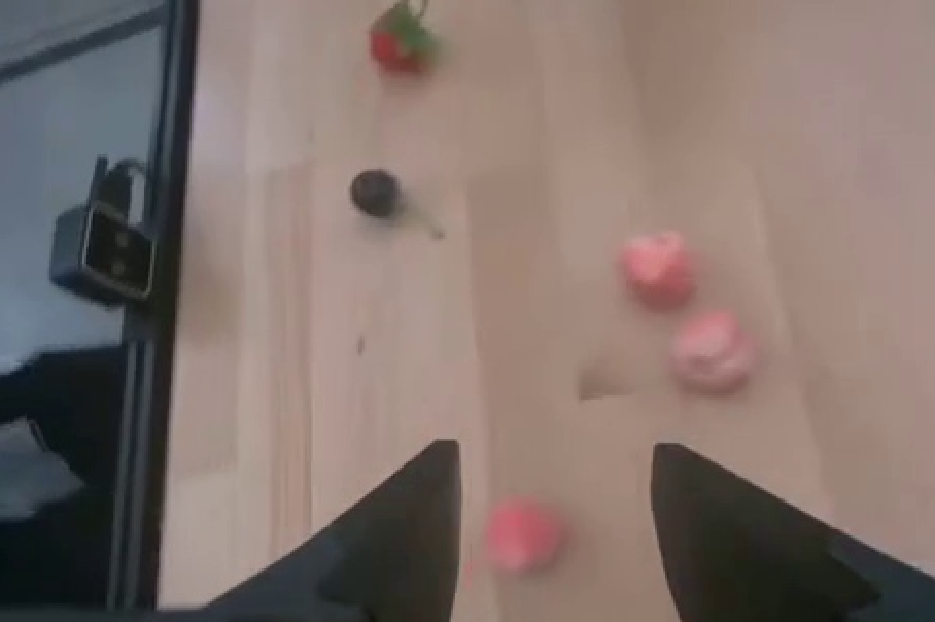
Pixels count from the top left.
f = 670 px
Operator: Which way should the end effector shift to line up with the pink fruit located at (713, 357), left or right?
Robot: Right.
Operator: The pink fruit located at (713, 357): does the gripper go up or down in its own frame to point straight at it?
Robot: Down.
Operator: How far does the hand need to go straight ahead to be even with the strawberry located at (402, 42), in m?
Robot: Approximately 0.312 m.
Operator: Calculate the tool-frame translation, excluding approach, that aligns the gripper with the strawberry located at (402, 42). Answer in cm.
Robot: 6.6 cm left, 9.4 cm up.
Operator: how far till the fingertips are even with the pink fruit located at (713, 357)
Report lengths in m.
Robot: Approximately 0.157 m.
